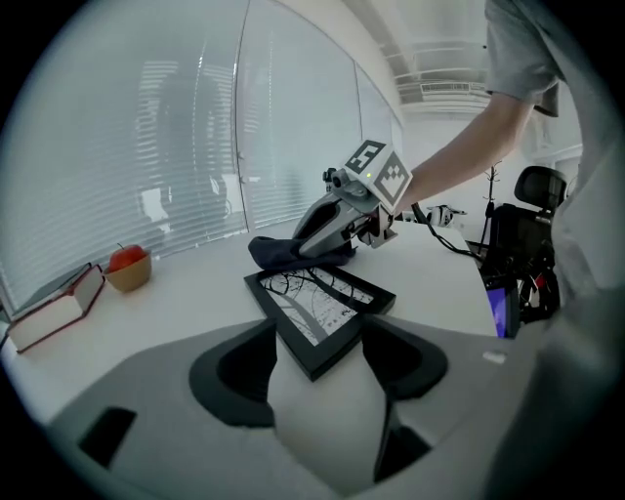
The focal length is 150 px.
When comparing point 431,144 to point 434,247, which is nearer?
point 434,247

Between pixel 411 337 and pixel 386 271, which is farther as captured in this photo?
pixel 386 271

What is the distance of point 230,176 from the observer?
0.442 m

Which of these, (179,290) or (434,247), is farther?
(434,247)

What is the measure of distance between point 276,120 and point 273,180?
26.9 centimetres

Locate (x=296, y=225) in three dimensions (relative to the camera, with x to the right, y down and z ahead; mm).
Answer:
(-69, -93, 559)

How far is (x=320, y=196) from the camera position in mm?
758

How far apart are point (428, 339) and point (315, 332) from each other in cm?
9.0

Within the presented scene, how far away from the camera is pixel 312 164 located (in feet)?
2.227

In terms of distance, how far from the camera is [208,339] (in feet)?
0.202

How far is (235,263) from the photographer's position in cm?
26.5

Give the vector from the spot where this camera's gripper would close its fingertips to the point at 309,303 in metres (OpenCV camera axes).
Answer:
(-0.014, 0.005, 0.044)

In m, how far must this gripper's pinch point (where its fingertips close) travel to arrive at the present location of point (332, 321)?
0.028

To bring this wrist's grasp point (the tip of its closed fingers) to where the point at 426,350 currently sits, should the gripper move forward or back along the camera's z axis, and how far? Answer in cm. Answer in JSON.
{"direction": "back", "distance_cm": 5.8}

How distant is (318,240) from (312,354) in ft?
0.433

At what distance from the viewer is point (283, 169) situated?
576mm

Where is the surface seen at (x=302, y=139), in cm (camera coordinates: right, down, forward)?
(-5.8, -52.4, 60.4)

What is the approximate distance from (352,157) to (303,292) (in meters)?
0.198

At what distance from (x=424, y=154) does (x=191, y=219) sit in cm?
310.4

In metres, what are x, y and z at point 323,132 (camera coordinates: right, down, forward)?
(0.051, -0.645, 0.685)

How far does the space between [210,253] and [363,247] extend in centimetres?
37.0

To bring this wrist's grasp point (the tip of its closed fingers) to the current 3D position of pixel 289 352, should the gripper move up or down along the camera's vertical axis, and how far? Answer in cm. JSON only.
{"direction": "down", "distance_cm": 3.0}

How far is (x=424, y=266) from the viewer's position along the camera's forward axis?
0.230 m

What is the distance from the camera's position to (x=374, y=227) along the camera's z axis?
199 mm

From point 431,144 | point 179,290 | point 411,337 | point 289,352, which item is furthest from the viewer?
point 431,144

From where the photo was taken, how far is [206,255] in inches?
12.18

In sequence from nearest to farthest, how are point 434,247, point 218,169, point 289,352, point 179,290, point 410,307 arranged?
point 289,352 < point 410,307 < point 179,290 < point 434,247 < point 218,169
